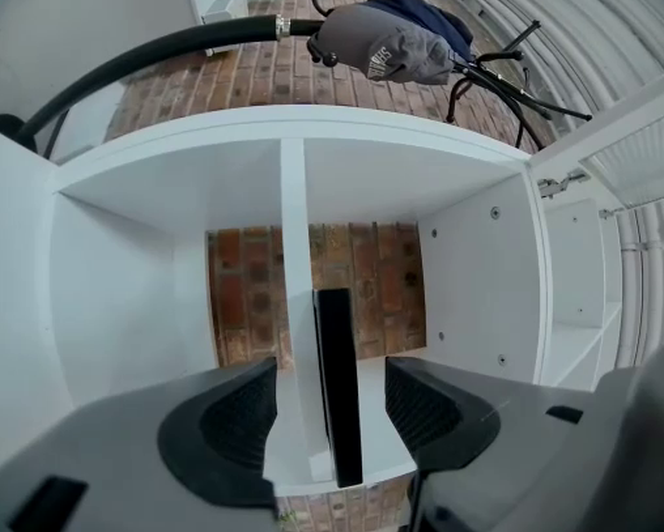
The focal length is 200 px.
the spot at (467, 106) z-depth (m): 0.556
nearest pick (the spot at (259, 123), the spot at (458, 204)): spot at (259, 123)
lens-to-spot at (233, 340) distance (m): 0.398
sensor-to-spot at (294, 275) distance (m): 0.113
the spot at (305, 422) observed depth (m): 0.110
sensor-to-spot at (175, 247) distance (m): 0.295
straight-line distance the spot at (458, 204) to the spot at (305, 422) (m): 0.333
